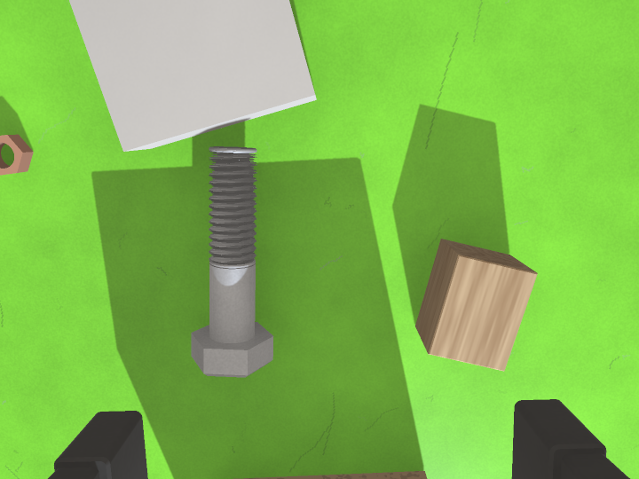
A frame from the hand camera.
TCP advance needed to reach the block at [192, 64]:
6.2 cm.
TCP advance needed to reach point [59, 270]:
9.1 cm.
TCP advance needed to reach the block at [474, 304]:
6.5 cm.
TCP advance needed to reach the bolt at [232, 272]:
7.0 cm.
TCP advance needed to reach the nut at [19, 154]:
8.2 cm.
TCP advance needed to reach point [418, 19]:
8.6 cm.
